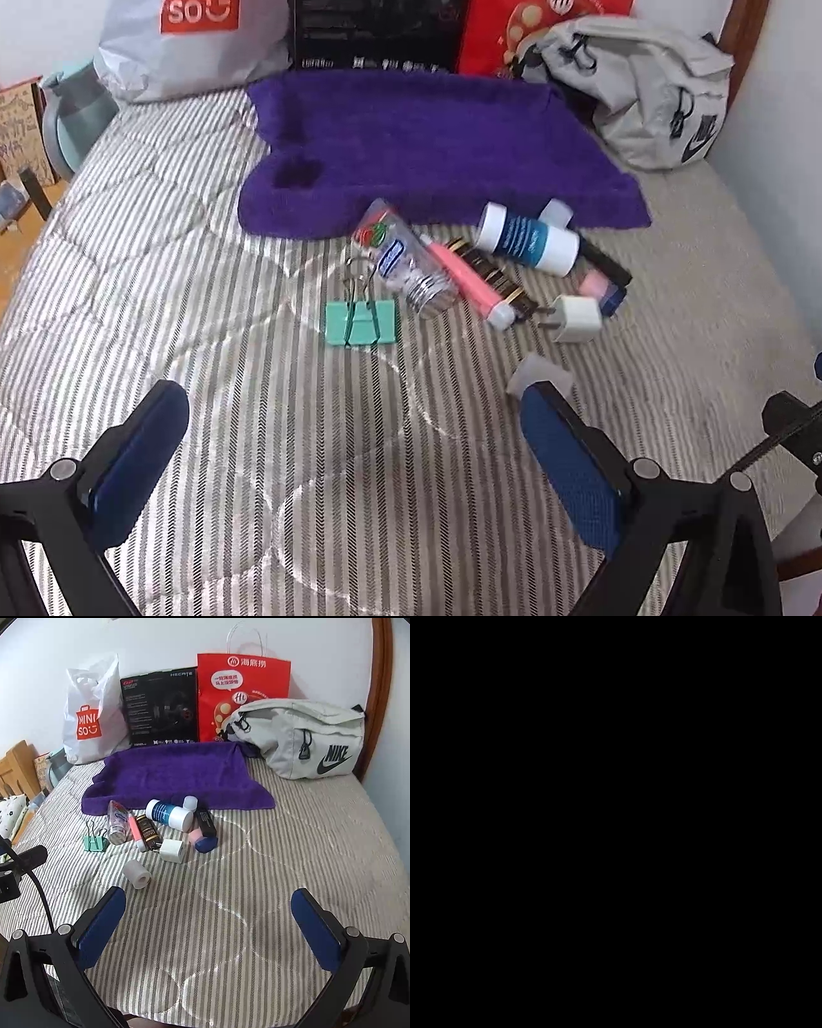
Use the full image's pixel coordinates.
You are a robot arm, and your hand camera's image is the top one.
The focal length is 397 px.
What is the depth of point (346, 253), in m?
0.283
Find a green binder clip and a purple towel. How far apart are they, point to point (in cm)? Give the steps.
Green binder clip: pixel (360, 321), depth ~ 23.9 cm
Purple towel: pixel (427, 145), depth ~ 36.6 cm
Offset in the image plane ~ 16.5 cm
Depth offset = 36.6 - 23.9 = 12.7 cm
Distance = sqrt(offset in the image plane**2 + depth offset**2) = sqrt(16.5**2 + 12.7**2) = 20.8 cm
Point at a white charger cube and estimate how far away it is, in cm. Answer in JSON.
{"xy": [575, 318], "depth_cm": 22.7}
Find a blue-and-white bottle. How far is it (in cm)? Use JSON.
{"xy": [528, 239], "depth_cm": 26.2}
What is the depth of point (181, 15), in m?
0.324
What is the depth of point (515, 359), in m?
0.235
